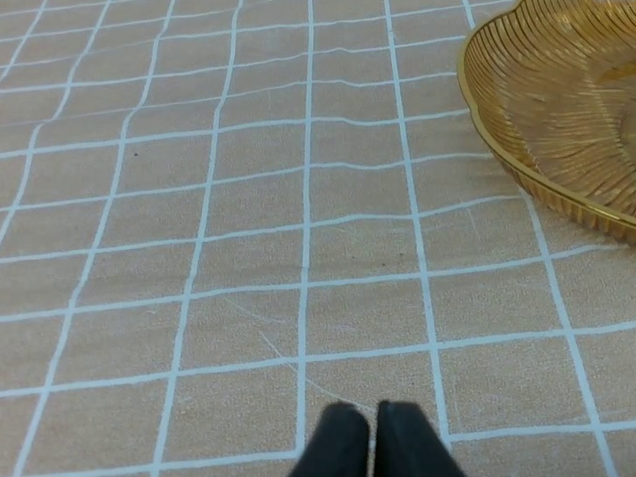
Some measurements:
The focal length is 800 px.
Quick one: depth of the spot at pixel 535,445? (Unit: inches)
9.7in

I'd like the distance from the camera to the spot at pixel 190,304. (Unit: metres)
0.318m

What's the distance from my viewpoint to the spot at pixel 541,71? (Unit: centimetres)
39.1cm

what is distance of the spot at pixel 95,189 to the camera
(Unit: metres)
0.390m

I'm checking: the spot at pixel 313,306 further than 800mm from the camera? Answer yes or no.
no

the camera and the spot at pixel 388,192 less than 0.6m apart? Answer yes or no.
yes

